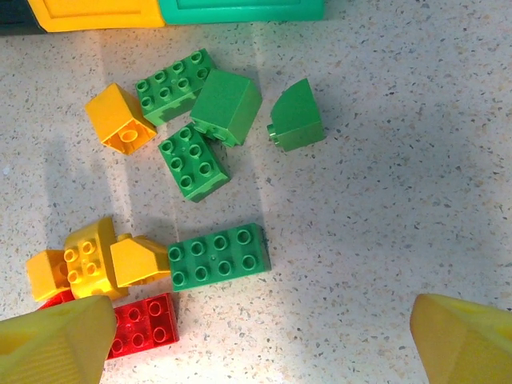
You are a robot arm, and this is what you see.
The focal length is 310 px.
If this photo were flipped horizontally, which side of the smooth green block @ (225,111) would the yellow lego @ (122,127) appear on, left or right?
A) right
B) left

A

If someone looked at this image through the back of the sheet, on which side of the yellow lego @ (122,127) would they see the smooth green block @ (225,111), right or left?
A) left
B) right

A

